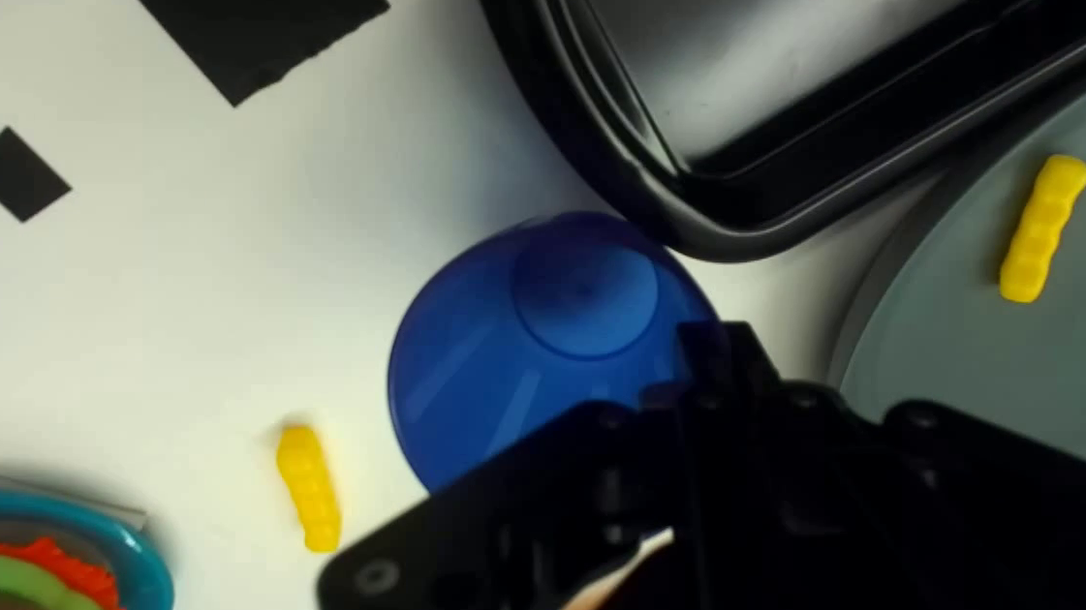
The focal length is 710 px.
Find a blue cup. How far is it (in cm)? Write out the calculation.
Location: (538, 354)
Edges: (388, 394), (685, 271)
Apparent span = sqrt((685 - 388)^2 + (394 - 271)^2) = 321 px
Real span ≈ 7.2 cm
Distance from the camera = focal length * real span / apparent span = 710 * 7.2 / 321 = 15.9 cm
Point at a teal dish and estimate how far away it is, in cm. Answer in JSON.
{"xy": [151, 576], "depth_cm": 25.6}
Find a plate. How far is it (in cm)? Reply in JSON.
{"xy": [954, 345], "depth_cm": 28.1}
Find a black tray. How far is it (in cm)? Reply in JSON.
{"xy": [790, 35], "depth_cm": 20.8}
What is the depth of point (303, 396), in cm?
23.6
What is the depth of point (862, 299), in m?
0.257
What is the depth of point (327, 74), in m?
0.192
